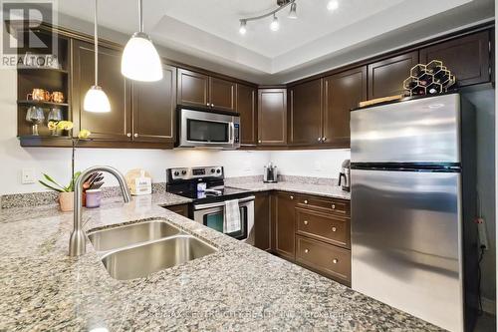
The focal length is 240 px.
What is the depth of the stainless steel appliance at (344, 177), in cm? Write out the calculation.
Edge pixels: (344, 159), (343, 190)
Physical span ≈ 33.8 cm
Span in the image = √((344 − 343)² + (190 − 159)²) = 31 px
Depth = focal length × physical span / span in the image = 240 × 33.8 / 31 = 261.7 cm
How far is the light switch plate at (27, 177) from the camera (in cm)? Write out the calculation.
Edge pixels: (28, 168), (28, 184)
Physical span ≈ 12.7 cm
Span in the image = 184 − 168 = 16 px
Depth = focal length × physical span / span in the image = 240 × 12.7 / 16 = 190.5 cm
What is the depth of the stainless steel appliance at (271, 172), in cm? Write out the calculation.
Edge pixels: (270, 162), (270, 183)
Physical span ≈ 30.5 cm
Span in the image = 183 − 162 = 21 px
Depth = focal length × physical span / span in the image = 240 × 30.5 / 21 = 348.6 cm
